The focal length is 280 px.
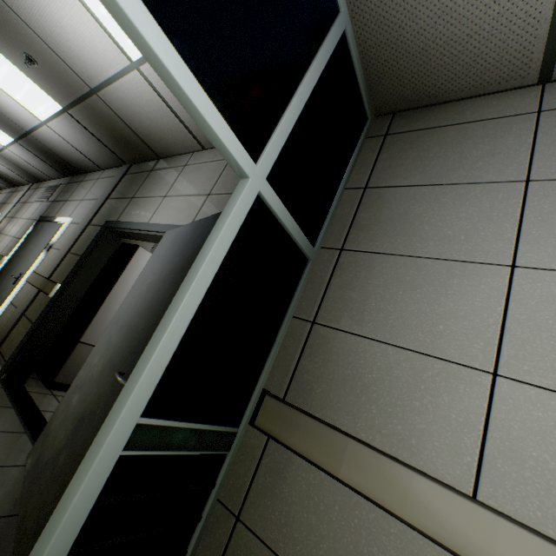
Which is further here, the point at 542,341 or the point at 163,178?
the point at 163,178

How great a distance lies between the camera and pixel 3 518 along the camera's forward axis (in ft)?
5.05

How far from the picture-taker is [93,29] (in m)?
2.44

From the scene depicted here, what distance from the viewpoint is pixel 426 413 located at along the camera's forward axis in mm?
1123

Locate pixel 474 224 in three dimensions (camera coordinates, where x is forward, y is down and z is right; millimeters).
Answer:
(1388, -267, 982)

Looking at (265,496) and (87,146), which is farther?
(87,146)

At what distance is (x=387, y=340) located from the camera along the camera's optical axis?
1327 millimetres

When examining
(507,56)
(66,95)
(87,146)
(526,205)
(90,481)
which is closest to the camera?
(90,481)

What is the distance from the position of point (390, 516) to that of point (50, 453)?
6.41 feet

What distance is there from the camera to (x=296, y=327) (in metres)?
1.60

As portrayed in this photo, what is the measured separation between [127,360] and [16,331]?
317 cm

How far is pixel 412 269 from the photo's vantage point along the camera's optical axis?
4.70 ft

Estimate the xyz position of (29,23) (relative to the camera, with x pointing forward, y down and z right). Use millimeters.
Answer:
(2676, -2454, -2396)

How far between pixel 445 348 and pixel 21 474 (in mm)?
2778

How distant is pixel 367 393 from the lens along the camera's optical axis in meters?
1.26

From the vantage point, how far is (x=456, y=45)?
156 cm

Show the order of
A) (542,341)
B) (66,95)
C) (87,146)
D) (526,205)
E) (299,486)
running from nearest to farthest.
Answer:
1. (542,341)
2. (299,486)
3. (526,205)
4. (66,95)
5. (87,146)

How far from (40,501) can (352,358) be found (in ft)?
5.80

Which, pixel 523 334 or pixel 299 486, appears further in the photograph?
pixel 299 486

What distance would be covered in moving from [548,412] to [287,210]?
4.35ft

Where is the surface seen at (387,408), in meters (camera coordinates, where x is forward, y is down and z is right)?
(1.20, 0.56, 0.47)

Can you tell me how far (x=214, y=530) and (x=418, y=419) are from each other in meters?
1.07

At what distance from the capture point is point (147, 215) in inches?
130
